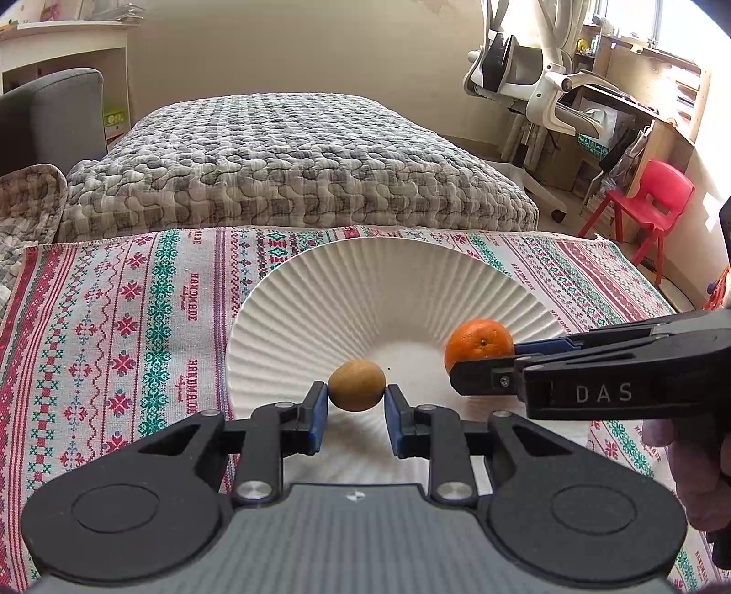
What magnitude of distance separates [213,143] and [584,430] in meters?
0.41

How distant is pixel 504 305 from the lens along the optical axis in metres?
0.23

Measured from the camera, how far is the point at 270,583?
0.04 m

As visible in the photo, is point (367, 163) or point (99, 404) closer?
point (99, 404)

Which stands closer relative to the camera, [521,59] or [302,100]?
[302,100]

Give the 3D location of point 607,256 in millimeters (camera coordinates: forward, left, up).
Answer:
(425, -401, 89)

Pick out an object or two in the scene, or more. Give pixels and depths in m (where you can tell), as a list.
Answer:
- office chair (539, 87): 0.832 m
- red chair (649, 201)
- grey quilted bed (293, 160): 0.314 m
- white ribbed plate (393, 283): 0.243 m
- small brown fruit (357, 385): 0.150 m

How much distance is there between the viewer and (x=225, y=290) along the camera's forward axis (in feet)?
0.77

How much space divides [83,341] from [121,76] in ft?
5.64

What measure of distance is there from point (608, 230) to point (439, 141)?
56.54 inches

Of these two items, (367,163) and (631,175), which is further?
(631,175)

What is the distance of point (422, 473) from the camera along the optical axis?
0.15m

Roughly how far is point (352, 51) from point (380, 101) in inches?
13.22

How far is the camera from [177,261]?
9.13 inches

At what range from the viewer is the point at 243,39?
1184 millimetres

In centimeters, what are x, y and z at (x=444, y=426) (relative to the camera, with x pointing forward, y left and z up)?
(9.0, -2.5, -3.2)

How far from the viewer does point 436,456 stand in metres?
0.07

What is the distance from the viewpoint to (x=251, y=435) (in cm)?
8.3
